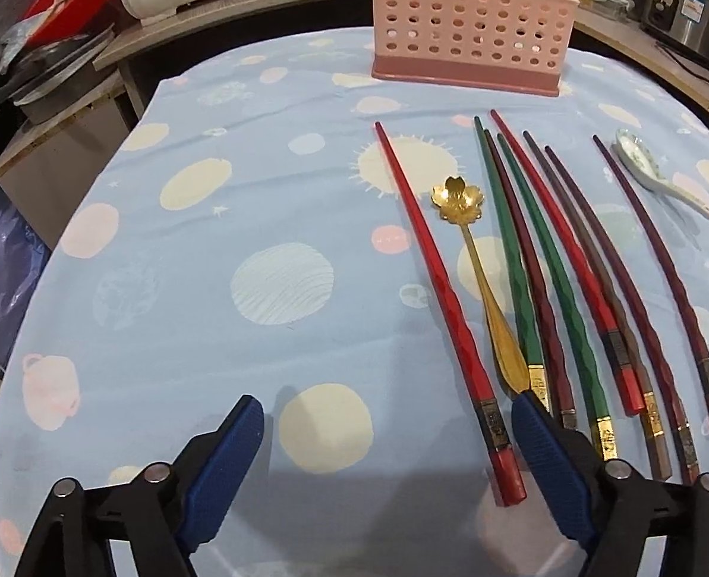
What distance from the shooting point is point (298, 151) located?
0.228 m

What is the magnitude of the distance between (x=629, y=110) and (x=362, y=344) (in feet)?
1.232

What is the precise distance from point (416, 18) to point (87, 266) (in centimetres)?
31.3

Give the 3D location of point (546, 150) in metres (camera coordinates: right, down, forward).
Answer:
(0.133, -0.098, 0.219)

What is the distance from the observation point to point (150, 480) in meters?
0.066

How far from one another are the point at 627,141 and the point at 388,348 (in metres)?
0.258

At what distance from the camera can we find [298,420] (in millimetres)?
128

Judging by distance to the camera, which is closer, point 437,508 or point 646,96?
point 437,508

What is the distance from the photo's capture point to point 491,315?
147 millimetres

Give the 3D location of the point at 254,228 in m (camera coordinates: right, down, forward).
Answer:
(-0.054, -0.032, 0.188)

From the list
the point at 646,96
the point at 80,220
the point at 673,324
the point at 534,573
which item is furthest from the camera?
the point at 646,96

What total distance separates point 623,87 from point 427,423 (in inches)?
18.42

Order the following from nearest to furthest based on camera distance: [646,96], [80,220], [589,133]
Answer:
[80,220] < [589,133] < [646,96]

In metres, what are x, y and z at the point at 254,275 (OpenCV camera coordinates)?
(-0.048, -0.006, 0.170)

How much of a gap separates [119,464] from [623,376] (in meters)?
0.216

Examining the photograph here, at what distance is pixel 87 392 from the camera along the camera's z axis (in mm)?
138

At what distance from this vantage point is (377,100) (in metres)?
0.267

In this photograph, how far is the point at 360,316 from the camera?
153mm

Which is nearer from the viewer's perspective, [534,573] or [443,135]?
[534,573]

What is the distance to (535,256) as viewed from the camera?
0.526 ft

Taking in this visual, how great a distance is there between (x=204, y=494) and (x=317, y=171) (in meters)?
0.186

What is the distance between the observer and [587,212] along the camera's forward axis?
18.0cm

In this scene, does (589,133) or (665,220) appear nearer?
(665,220)
